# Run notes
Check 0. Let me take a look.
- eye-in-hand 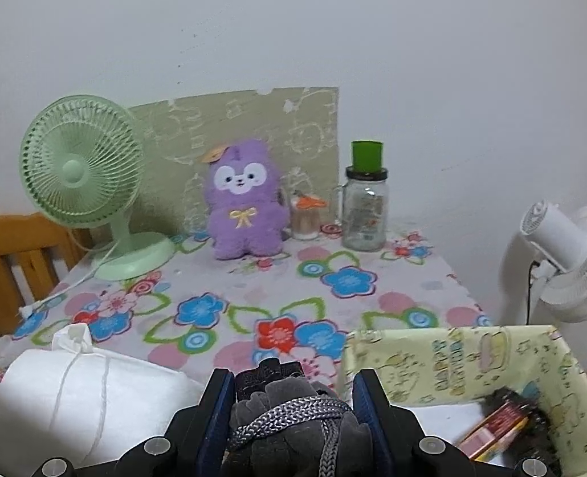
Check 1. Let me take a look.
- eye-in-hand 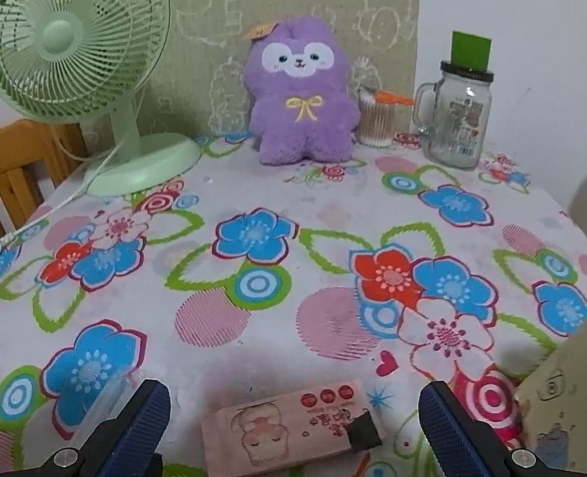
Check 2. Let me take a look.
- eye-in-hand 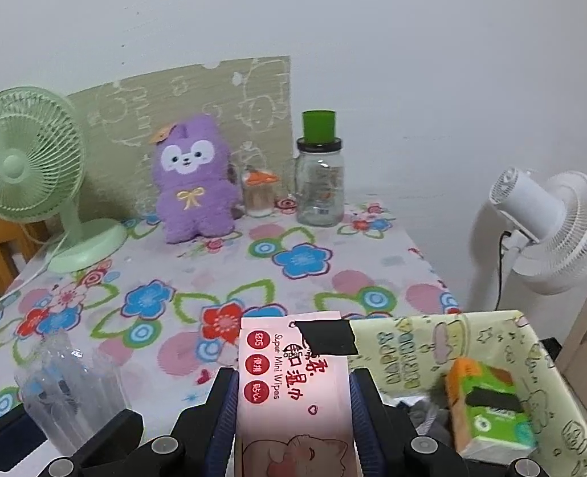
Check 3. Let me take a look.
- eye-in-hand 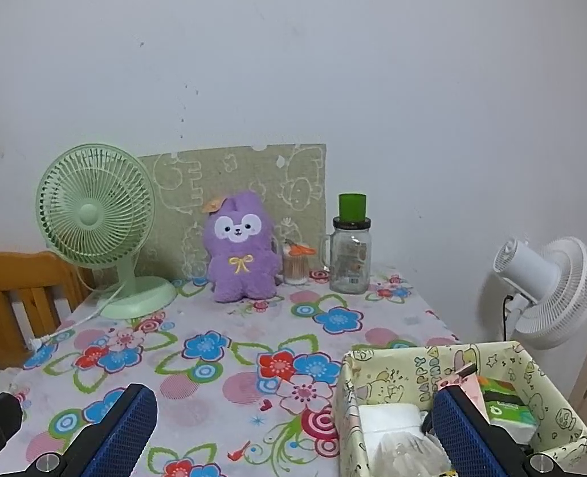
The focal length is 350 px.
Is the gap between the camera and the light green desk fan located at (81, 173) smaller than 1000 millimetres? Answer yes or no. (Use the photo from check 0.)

yes

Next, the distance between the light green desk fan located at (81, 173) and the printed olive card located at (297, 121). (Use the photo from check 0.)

Just about 397 millimetres.

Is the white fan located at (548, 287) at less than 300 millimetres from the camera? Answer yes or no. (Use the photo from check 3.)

no

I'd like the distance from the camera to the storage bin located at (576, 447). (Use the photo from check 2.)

It's roughly 133 millimetres from the lens.

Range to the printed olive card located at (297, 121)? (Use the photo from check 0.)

I'd estimate 655 millimetres.

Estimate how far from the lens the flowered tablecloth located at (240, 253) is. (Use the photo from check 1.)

Roughly 291 millimetres from the viewpoint.

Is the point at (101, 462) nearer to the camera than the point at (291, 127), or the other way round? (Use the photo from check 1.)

Going with the point at (101, 462).

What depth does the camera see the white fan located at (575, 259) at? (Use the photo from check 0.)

About 565 millimetres.

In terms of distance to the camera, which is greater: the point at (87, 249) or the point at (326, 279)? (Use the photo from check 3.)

The point at (326, 279) is farther.

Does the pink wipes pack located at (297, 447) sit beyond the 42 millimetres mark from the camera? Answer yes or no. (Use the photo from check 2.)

yes

